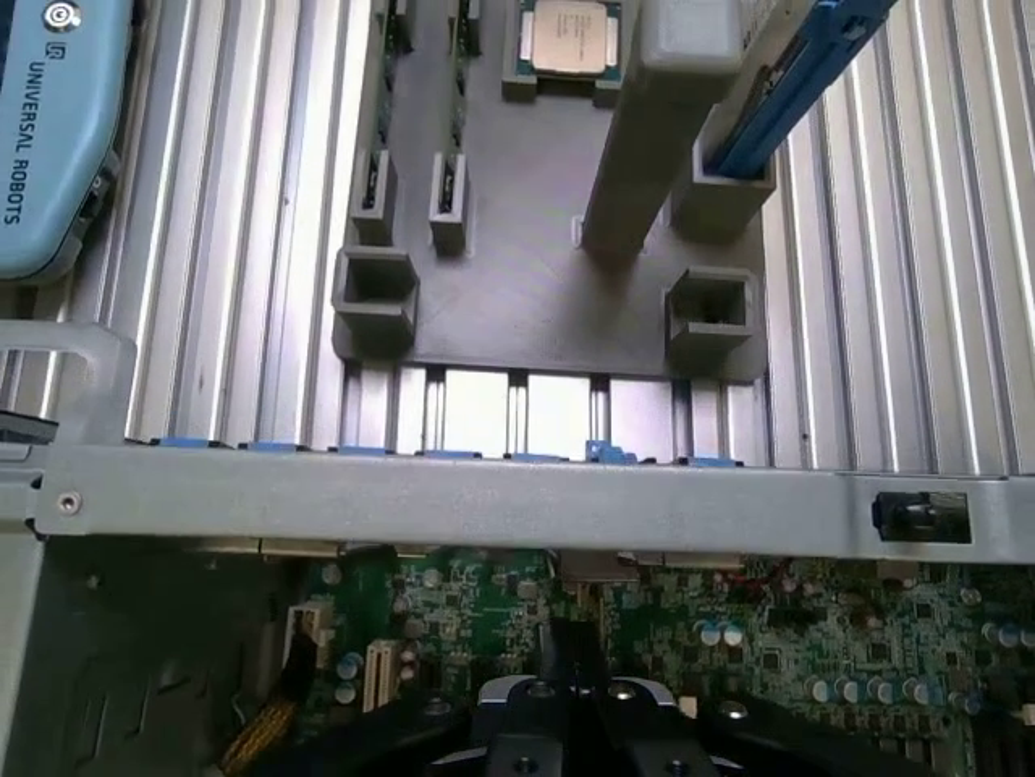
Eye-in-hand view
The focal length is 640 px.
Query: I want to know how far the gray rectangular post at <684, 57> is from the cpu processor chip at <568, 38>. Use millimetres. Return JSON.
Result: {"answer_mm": 169}
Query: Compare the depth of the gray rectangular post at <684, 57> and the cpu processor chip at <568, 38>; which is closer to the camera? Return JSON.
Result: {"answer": "gray rectangular post"}
